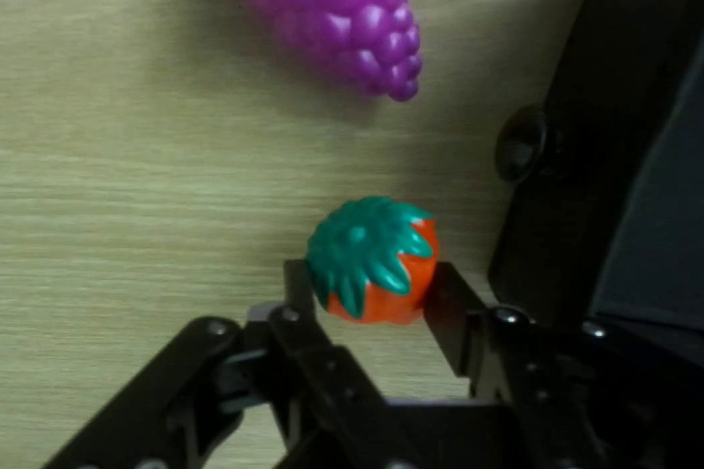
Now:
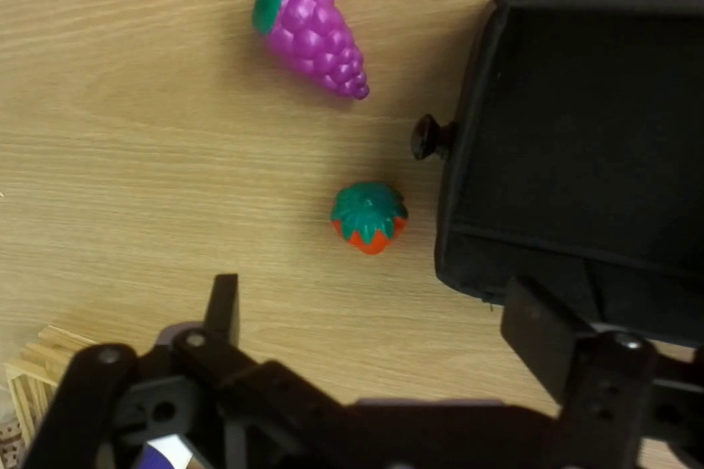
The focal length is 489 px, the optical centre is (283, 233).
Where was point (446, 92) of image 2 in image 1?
[524, 93]
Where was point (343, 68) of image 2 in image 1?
[394, 39]
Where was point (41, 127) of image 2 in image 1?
out of view
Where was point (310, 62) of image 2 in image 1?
[344, 23]
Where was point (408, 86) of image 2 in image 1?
[466, 84]
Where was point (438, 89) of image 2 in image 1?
[512, 89]
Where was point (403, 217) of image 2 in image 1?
moved
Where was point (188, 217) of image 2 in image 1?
[85, 304]
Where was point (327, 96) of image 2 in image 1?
[336, 100]
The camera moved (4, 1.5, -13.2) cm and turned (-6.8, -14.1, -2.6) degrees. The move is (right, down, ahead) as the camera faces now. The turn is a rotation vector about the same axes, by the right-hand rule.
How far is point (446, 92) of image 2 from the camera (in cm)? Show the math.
Same point in image 1: (524, 93)
Lens distortion: small
With the camera's turn undone = (524, 93) rotated by (6.8, 14.1, 2.6) degrees = (725, 12)
Shift in x = 725 - 446 = 279 px
Pixels from centre = 725 - 283 = 442 px
Depth = (focal length * move right - pixels from centre * move ahead) / shift = (489 * 4 - 442 * (-13.2)) / 279 = (1956 - (-5834.4)) / 279 = 7790.4 / 279 = 27.9 cm
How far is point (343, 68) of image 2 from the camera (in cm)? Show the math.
Same point in image 1: (394, 39)
Lens distortion: small
With the camera's turn undone = (394, 39) rotated by (6.8, 14.1, 2.6) degrees = (555, -47)
Shift in x = 555 - 343 = 212 px
Pixels from centre = 555 - 283 = 272 px
Depth = (focal length * move right - pixels from centre * move ahead) / shift = (489 * 4 - 272 * (-13.2)) / 212 = (1956 - (-3590.4)) / 212 = 5546.4 / 212 = 26.2 cm
